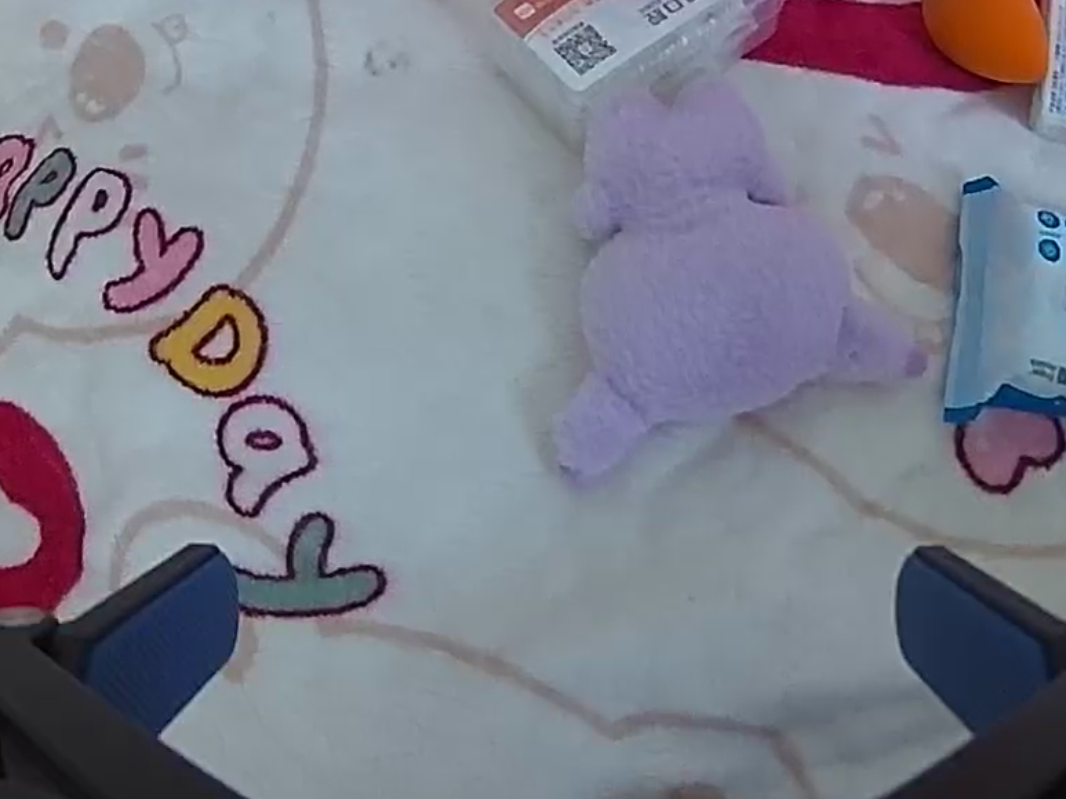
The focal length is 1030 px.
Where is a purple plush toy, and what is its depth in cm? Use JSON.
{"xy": [720, 302], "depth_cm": 27.7}
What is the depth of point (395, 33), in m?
0.355
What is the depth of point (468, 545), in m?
0.289
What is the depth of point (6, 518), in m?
0.296
